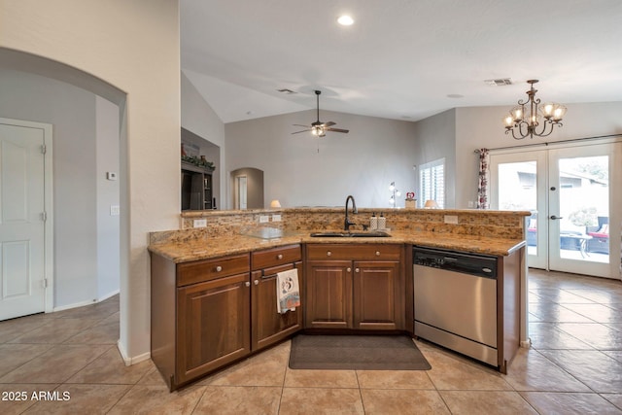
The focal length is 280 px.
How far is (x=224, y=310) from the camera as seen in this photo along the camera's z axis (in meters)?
1.95

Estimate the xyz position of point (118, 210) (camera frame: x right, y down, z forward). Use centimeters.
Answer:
(-255, 4, 373)

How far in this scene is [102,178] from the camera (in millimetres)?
3443

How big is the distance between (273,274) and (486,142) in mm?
5017

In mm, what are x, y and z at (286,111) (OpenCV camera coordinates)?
(-594, -2305, 6766)

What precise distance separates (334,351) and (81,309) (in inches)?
114

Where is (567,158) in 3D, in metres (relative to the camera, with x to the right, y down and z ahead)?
(4.21, -0.80, 4.65)

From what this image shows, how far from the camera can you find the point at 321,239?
2.46 meters

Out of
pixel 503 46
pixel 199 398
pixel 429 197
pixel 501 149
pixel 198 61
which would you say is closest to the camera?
pixel 199 398

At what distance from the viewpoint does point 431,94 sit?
16.1 ft

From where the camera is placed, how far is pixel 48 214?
3.05 metres

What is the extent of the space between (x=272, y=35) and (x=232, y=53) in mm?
836

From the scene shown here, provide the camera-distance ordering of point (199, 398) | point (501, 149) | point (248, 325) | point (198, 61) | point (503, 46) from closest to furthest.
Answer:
point (199, 398) → point (248, 325) → point (503, 46) → point (198, 61) → point (501, 149)

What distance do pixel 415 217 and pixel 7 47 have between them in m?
3.35

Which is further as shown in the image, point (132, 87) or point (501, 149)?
point (501, 149)

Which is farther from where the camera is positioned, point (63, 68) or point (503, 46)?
point (503, 46)

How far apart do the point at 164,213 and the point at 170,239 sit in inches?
8.6

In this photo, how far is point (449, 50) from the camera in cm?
336

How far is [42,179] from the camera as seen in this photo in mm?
3012

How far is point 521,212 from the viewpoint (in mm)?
2291

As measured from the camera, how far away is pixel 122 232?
2.18 meters

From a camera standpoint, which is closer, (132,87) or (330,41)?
(132,87)

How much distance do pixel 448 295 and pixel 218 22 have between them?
11.3 feet
